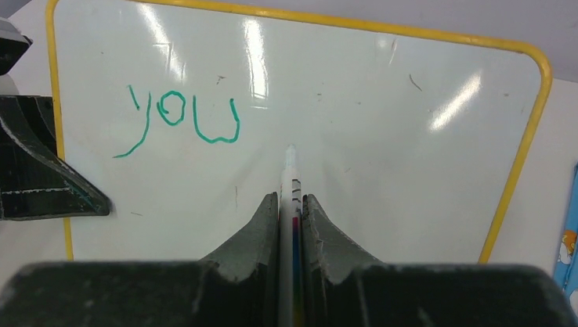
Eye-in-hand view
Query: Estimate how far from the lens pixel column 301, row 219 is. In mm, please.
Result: 129 mm
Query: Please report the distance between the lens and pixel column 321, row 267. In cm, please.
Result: 7.0 cm
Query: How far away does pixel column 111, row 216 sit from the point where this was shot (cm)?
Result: 29.3 cm
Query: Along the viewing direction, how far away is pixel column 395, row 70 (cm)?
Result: 21.8 cm
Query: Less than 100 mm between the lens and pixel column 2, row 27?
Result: no
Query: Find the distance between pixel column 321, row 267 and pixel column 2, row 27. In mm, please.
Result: 335 mm
